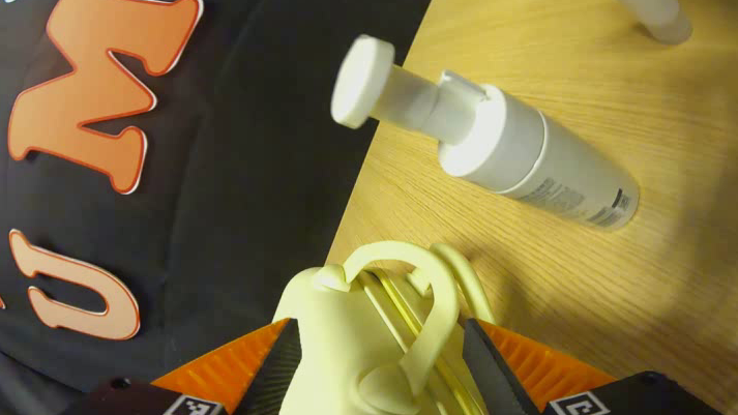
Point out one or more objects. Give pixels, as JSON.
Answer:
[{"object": "suitcase", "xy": [370, 403]}]

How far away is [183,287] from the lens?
1.958 ft

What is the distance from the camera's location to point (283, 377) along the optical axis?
11.9 cm

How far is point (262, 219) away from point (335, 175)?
17.3cm

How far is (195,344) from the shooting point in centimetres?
65.3

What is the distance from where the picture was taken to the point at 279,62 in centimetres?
48.3

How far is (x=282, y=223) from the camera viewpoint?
24.99 inches

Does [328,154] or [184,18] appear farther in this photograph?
[328,154]

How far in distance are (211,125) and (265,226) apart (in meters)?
0.24

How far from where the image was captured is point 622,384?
6.7 cm

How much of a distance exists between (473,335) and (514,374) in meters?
0.04

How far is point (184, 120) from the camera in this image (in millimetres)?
484

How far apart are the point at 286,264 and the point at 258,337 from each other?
1.879ft

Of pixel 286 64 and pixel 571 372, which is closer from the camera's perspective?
pixel 571 372

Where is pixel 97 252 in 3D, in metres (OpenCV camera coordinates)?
(-0.532, 0.107, 0.484)

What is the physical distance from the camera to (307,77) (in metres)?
0.51

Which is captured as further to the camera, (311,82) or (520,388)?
(311,82)

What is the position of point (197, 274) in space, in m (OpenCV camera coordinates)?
(-0.352, 0.160, 0.603)
